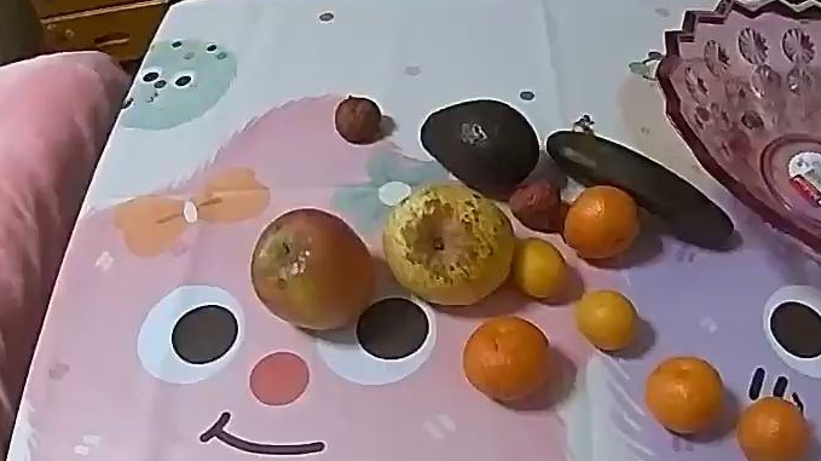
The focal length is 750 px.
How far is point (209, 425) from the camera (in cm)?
39.7
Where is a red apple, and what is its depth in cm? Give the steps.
Pixel: (312, 271)
Opposite edges: (252, 269), (373, 269)
Size in the image = 373 − 252 = 121 px
Physical size ≈ 6.7 cm
Depth = focal length × physical size ÷ size in the image = 750 × 6.7 ÷ 121 = 41.5 cm
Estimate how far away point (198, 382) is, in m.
0.411
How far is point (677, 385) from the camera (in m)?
0.367
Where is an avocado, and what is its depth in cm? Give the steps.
Pixel: (480, 140)
Opposite edges: (448, 107), (522, 180)
Size in the image = √((522 − 448)² + (180 − 107)²) = 104 px
Physical size ≈ 6.6 cm
Depth = focal length × physical size ÷ size in the image = 750 × 6.6 ÷ 104 = 47.6 cm
